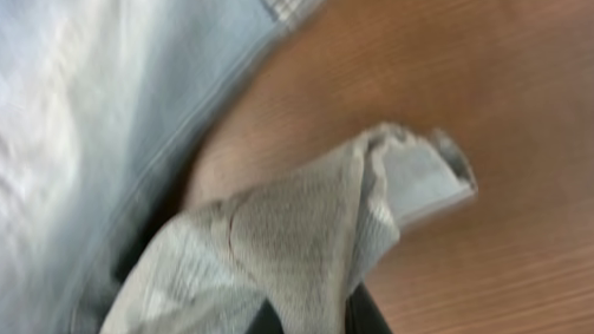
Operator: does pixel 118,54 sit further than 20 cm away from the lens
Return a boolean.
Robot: true
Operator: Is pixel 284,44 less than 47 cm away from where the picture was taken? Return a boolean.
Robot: true
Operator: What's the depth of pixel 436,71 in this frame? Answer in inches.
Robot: 7.7
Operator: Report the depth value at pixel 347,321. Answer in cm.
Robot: 7.0
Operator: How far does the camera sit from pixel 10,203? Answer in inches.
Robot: 11.8
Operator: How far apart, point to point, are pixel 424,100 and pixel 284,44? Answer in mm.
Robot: 85
